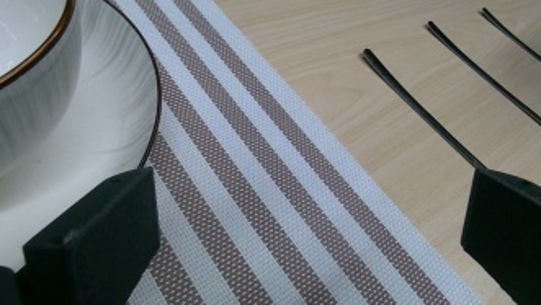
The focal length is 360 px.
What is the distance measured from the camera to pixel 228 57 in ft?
0.715

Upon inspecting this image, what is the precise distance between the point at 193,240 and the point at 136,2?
16.5cm

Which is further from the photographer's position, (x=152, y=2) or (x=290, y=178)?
(x=152, y=2)

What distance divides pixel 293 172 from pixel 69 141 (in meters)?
0.104

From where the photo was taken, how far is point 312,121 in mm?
203

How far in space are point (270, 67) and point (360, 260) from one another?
12.6 centimetres

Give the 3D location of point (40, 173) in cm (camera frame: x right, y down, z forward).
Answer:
(-9.5, 0.9, 14.7)

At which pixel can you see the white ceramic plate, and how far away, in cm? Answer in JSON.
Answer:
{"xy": [108, 101], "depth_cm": 16.5}

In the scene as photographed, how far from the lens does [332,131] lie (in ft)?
0.664

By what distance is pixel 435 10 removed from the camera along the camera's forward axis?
1.054 feet

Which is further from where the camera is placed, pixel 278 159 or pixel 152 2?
pixel 152 2

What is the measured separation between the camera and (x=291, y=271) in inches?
5.87

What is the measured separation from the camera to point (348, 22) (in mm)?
274

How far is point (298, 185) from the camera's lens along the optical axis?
0.577 ft

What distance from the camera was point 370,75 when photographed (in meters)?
0.240

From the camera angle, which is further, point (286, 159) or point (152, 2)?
point (152, 2)

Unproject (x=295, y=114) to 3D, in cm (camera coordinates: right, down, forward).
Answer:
(1.4, -2.1, 20.3)

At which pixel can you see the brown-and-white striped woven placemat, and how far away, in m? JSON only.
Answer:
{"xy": [277, 234], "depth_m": 0.158}

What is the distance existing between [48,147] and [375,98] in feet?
0.598
